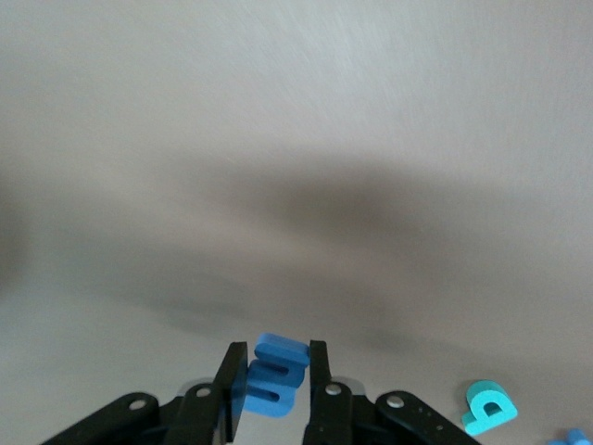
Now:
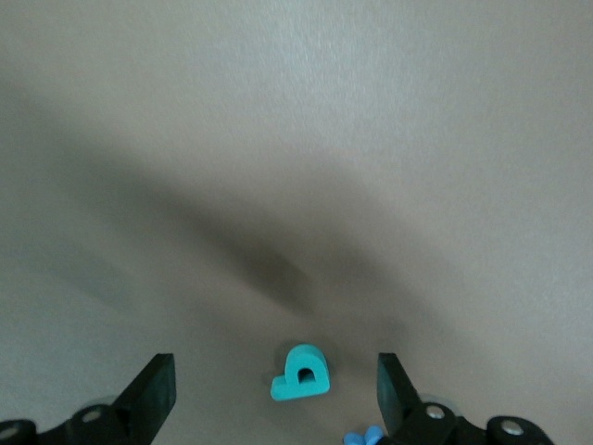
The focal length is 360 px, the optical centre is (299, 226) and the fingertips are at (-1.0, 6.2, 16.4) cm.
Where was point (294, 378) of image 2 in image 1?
[481, 413]
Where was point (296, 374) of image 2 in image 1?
[483, 409]
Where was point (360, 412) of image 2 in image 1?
[553, 422]
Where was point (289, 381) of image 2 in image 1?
[478, 417]
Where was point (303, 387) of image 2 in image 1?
[493, 418]
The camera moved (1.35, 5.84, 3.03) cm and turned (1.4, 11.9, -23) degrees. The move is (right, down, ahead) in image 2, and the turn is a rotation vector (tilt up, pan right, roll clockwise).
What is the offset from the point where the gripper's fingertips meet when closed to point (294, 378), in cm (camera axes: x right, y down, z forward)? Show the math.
Match in image 1: (481, 413)
Lens distortion: small
With the camera's turn undone = (481, 413) rotated by (-1.4, -11.9, 23) degrees = (316, 453)
Shift in y = 453 - 378 = 75 px
Pixels from centre = 453 - 226 = 227 px
Depth = (focal length * move down - pixels from centre * move ahead) / shift = (360 * 5.84 - 227 * 3.03) / 75 = (2102.4 - 687.81) / 75 = 1414.59 / 75 = 18.9 cm
Right of the camera = (x - centre x) * depth / focal length = (294 - 299) * 18.9 / 360 = -0.3 cm
Down from the camera = (y - centre y) * depth / focal length = (378 - 226) * 18.9 / 360 = 8.0 cm
From the fingertips = (right, down, depth) - fingertips = (-0.3, 8.0, 18.9) - (-1.0, 6.2, 16.4) = (0.7, 1.8, 2.5) cm
Between the fingers? no
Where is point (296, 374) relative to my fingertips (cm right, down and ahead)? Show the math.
Match in image 1: (483, 409)
Lens distortion: small
With the camera's turn undone = (483, 409) rotated by (-1.4, -11.9, 23) degrees = (319, 450)
Shift in y = 450 - 374 = 76 px
Pixels from centre = 450 - 226 = 224 px
Depth = (focal length * move down - pixels from centre * move ahead) / shift = (360 * 5.84 - 224 * 3.03) / 76 = (2102.4 - 678.72) / 76 = 1423.68 / 76 = 18.7 cm
Right of the camera = (x - centre x) * depth / focal length = (296 - 299) * 18.7 / 360 = -0.2 cm
Down from the camera = (y - centre y) * depth / focal length = (374 - 226) * 18.7 / 360 = 7.7 cm
From the fingertips = (right, down, depth) - fingertips = (-0.2, 7.7, 18.7) - (-1.0, 6.2, 16.4) = (0.8, 1.5, 2.3) cm
Between the fingers? no
